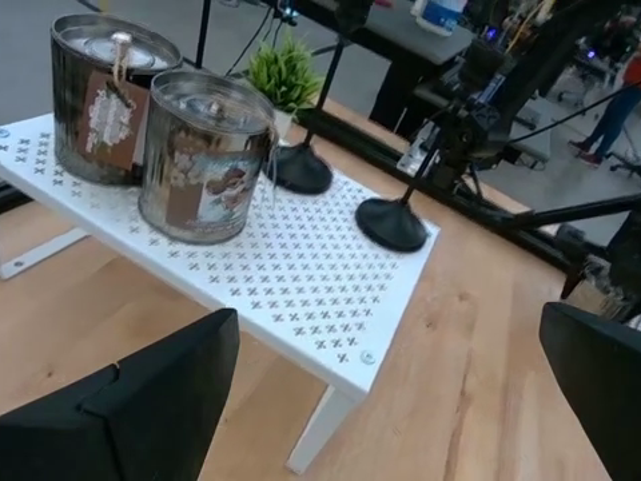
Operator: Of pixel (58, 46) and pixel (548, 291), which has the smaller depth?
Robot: pixel (58, 46)
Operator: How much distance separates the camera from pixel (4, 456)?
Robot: 1.8 in
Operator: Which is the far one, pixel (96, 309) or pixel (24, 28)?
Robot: pixel (24, 28)
